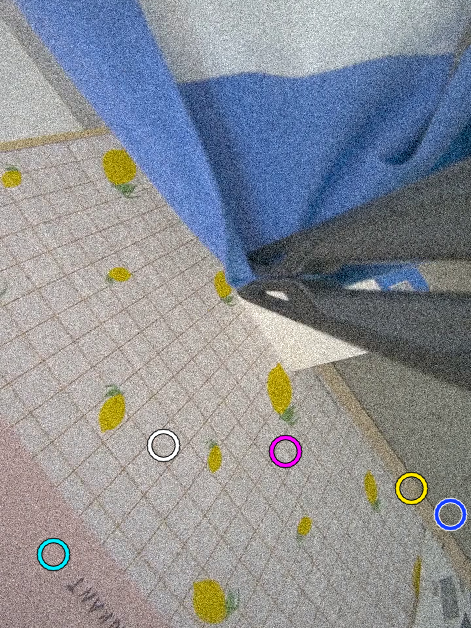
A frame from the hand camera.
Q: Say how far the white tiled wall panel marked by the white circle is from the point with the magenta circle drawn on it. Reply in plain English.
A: roughly 272 mm
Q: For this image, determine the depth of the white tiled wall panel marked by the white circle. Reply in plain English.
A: Roughly 537 mm from the viewpoint.
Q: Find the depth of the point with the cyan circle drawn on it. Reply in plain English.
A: Maybe 409 mm.
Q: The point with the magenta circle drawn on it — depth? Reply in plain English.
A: Depth: 683 mm.
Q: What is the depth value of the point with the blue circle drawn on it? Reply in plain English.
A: Looks like 934 mm.
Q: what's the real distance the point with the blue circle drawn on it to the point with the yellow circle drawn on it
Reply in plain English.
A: I'd say 161 mm.
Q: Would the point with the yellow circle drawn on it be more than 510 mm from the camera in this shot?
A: yes
